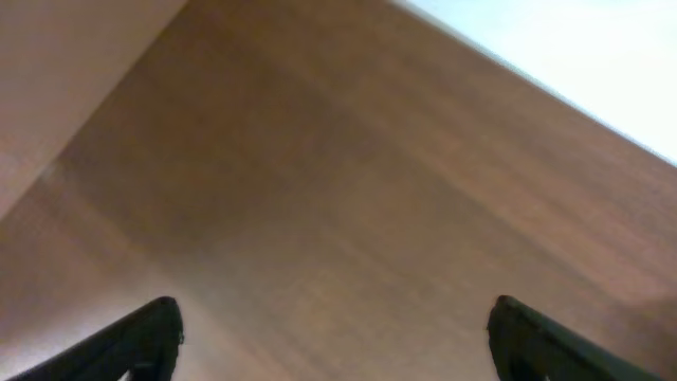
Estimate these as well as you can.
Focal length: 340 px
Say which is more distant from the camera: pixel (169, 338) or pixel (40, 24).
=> pixel (40, 24)
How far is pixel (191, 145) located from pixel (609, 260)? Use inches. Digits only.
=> 19.0
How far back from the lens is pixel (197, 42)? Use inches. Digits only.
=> 17.7
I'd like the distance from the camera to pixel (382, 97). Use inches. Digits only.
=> 16.1
